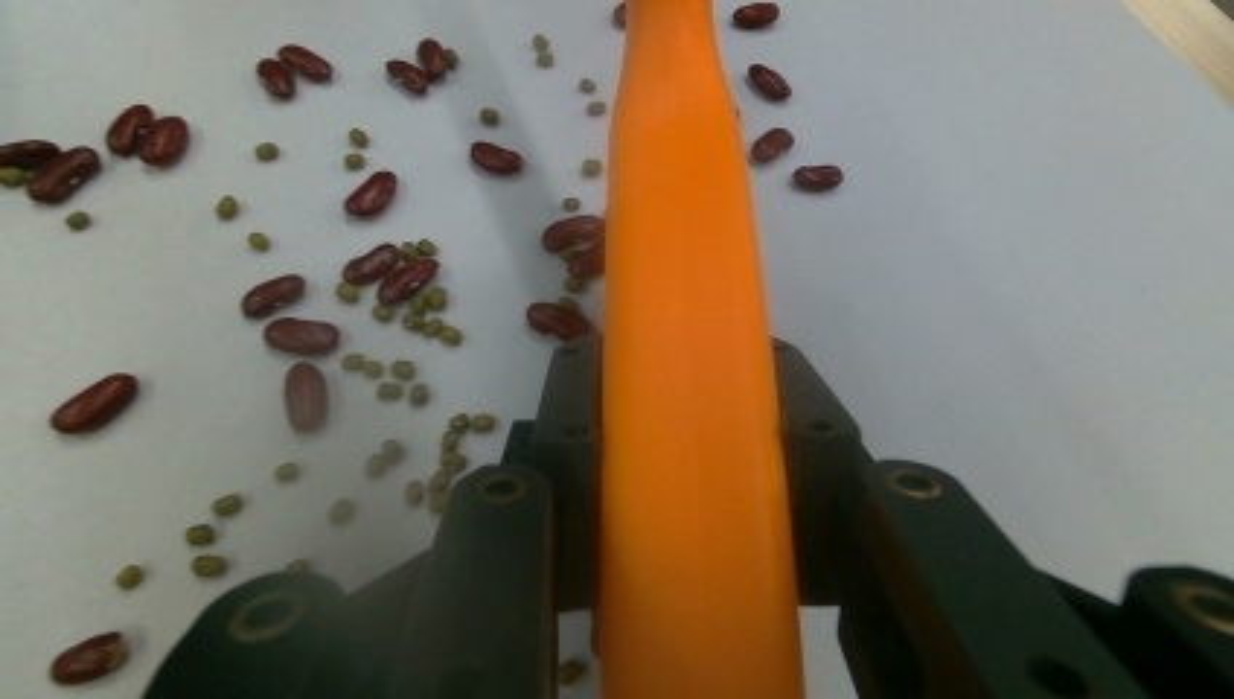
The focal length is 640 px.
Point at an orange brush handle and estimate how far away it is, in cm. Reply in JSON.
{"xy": [697, 540], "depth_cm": 7.0}
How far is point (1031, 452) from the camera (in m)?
0.159
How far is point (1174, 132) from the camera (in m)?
0.226
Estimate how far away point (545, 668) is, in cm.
4.8
